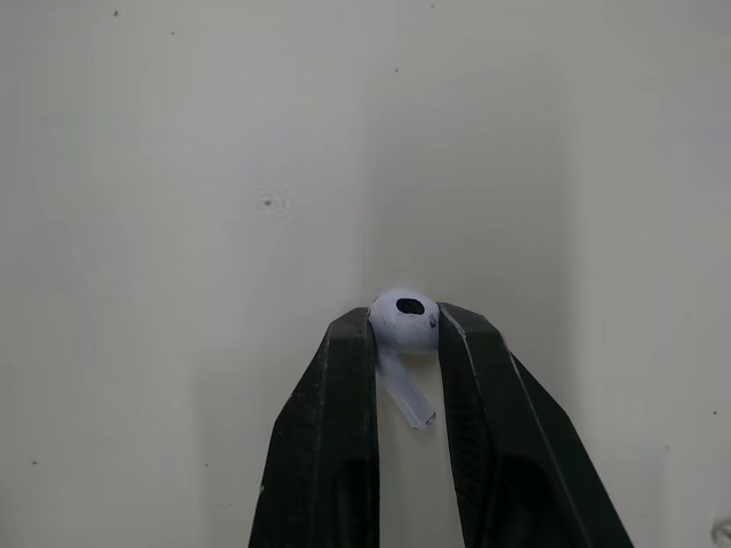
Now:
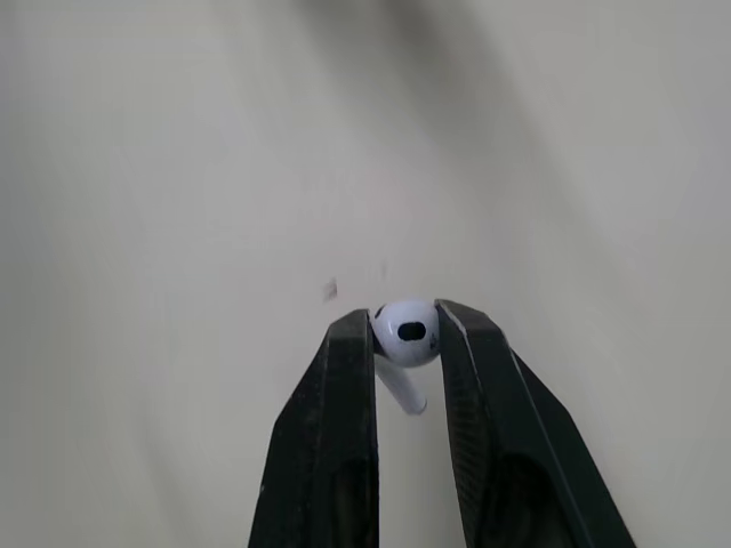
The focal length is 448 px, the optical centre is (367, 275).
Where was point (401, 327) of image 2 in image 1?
moved
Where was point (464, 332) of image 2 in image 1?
on the gripper
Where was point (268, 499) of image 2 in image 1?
on the gripper
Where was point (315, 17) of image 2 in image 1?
out of view
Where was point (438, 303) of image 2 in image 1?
moved
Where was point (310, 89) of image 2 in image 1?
out of view
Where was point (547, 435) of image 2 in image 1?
on the gripper
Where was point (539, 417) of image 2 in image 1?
on the gripper
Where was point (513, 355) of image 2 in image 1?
on the gripper
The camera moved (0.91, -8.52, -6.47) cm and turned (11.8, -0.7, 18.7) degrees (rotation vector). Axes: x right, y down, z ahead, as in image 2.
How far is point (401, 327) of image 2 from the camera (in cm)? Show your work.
In image 1: it moved, so can't triangulate
Depth ≈ 9.5 cm
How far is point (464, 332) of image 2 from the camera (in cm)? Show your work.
In image 1: it moves with the camera, so can't triangulate
Depth ≈ 7.8 cm
